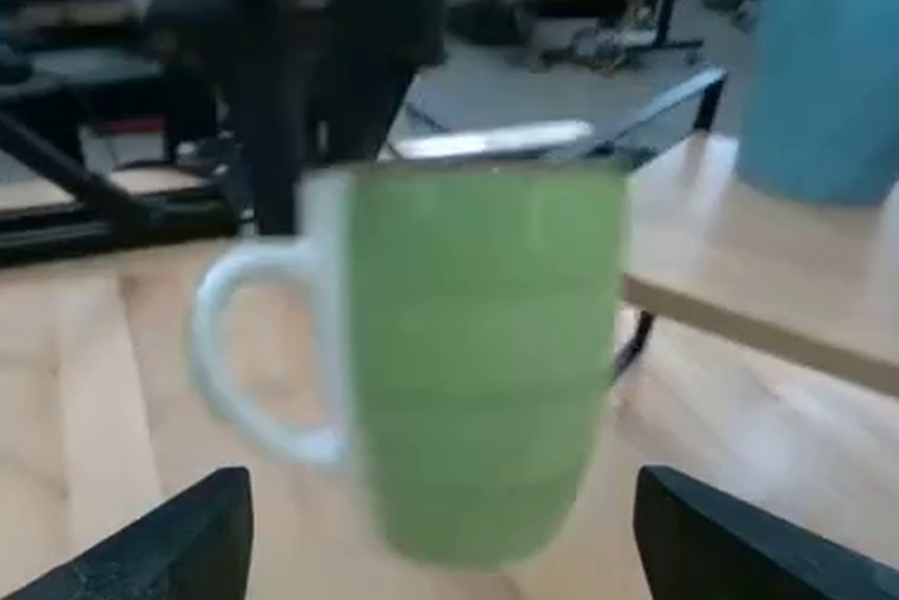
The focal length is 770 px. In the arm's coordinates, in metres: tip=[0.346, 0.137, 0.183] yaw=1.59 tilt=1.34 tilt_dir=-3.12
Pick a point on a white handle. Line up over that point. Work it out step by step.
White handle: at (257, 262)
Going straight down, the gripper lands: below the image
Gap right in the image ≈ -0.043 m
Gap up in the image ≈ 0.102 m
Image right, in the arm's axes = (cos(yaw), sin(yaw)) = (cos(1.59), sin(1.59)) = (-0.019, 1.000)
Image up, in the arm's axes = (-sin(yaw), cos(yaw)) = (-1.000, -0.019)
Move = gap right × image right + gap up × image up = -0.043 × (-0.019, 1.000) + 0.102 × (-1.000, -0.019) = (-0.101, -0.045) m
New position = tip + move = (0.346, 0.137) + (-0.101, -0.045) = (0.245, 0.092) m
Distance to move = √((-0.101)² + (-0.045)²) = 0.111 m
Lined up to begin with (within 0.02 m)? 0.111 ≥ 0.02, so no
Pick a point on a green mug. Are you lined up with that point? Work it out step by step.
Green mug: at (451, 259)
Going straight down, the gripper lands: below the image
Gap right in the image ≈ 0.004 m
Gap up in the image ≈ 0.075 m
Image right, in the arm's axes = (cos(yaw), sin(yaw)) = (cos(1.59), sin(1.59)) = (-0.019, 1.000)
Image up, in the arm's axes = (-sin(yaw), cos(yaw)) = (-1.000, -0.019)
Move = gap right × image right + gap up × image up = 0.004 × (-0.019, 1.000) + 0.075 × (-1.000, -0.019) = (-0.075, 0.003) m
New position = tip + move = (0.346, 0.137) + (-0.075, 0.003) = (0.271, 0.140) m
Distance to move = √((-0.075)² + 0.003²) = 0.075 m
Lined up (within 0.02 m)? 0.075 ≥ 0.02, so no
